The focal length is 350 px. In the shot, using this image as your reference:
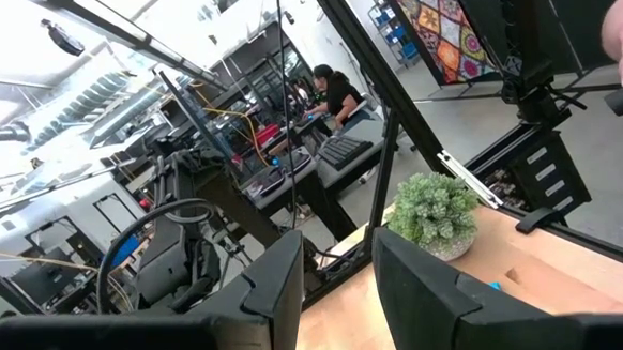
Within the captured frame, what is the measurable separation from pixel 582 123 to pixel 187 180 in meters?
2.627

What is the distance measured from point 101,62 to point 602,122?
4.722 m

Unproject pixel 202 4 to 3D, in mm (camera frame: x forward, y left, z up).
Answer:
(3972, 1260, 1968)

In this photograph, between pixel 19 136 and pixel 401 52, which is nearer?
pixel 19 136

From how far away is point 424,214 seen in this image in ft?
1.716

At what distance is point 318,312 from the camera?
27.19 inches

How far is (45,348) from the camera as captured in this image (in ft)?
0.114

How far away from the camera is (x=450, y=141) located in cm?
318.8

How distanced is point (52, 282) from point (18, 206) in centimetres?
157.6

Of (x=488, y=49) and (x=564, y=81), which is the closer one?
(x=564, y=81)

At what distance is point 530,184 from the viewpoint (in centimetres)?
72.0

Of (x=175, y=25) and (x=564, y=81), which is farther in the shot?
(x=175, y=25)

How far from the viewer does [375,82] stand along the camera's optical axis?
0.673m

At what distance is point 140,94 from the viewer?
477.1 cm

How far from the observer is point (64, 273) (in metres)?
3.627

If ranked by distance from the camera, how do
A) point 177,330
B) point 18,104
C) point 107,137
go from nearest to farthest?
point 177,330
point 18,104
point 107,137

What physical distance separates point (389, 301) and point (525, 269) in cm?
47.4

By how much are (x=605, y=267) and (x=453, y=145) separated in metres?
2.836

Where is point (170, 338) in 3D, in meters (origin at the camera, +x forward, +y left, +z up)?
(0.035, 0.015, -0.017)

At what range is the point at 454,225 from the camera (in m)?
0.523

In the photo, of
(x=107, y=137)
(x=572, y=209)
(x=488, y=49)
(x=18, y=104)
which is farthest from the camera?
(x=107, y=137)

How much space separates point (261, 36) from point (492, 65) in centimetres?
285.9

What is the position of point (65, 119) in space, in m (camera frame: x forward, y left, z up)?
(4.144, 3.019, 0.684)
